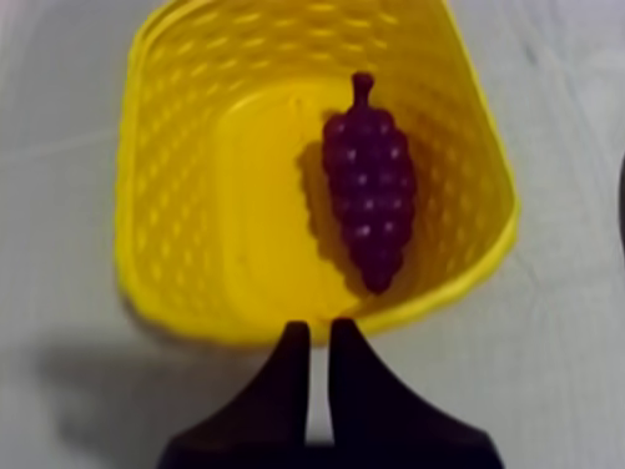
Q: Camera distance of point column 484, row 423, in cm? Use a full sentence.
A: Point column 484, row 423 has a depth from the camera of 27.8 cm.
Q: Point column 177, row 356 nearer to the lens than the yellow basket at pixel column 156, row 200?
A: no
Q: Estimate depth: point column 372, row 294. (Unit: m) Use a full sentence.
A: In camera coordinates, point column 372, row 294 has a depth of 0.308 m.
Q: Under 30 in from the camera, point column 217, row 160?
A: yes
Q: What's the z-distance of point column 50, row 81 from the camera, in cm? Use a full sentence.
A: The estimated depth of point column 50, row 81 from the camera is 41.7 cm.
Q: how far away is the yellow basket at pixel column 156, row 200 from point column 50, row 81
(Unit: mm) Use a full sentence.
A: The direct distance between point column 50, row 81 and the yellow basket at pixel column 156, row 200 works out to 263 mm.
